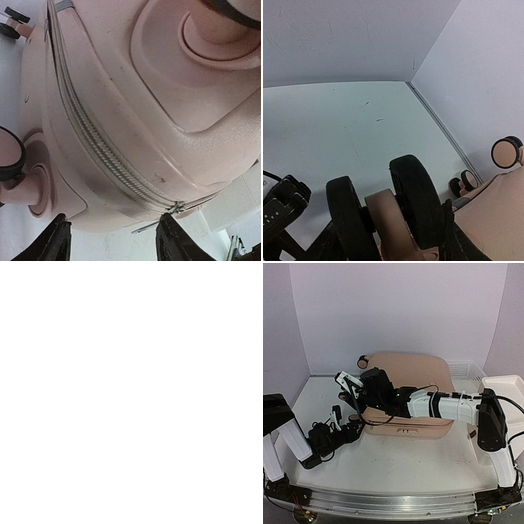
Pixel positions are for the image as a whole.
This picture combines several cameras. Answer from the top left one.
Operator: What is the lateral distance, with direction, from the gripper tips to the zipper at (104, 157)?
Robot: 0.4 cm left or so.
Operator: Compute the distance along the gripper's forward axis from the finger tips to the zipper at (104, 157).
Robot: It's 1.0 cm.
